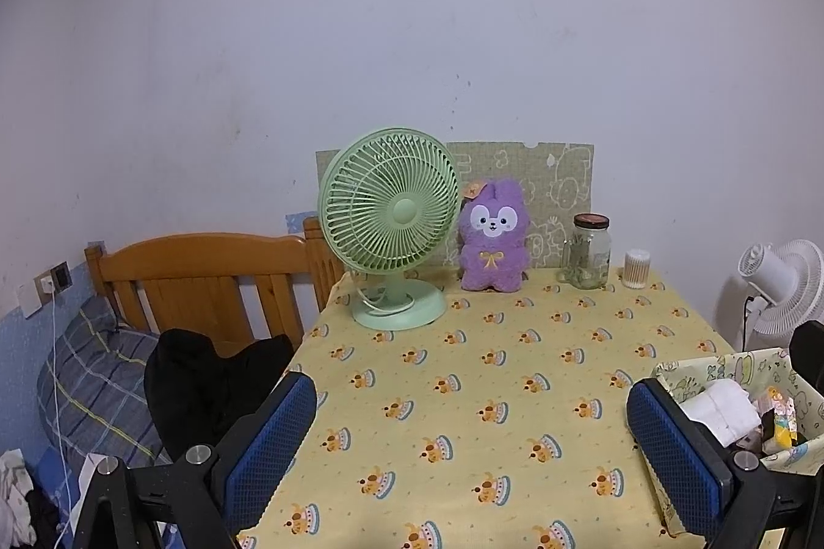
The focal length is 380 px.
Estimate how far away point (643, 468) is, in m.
0.33
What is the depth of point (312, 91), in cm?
67.6
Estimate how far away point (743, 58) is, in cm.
64.3
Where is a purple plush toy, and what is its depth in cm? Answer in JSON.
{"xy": [494, 222], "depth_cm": 71.4}
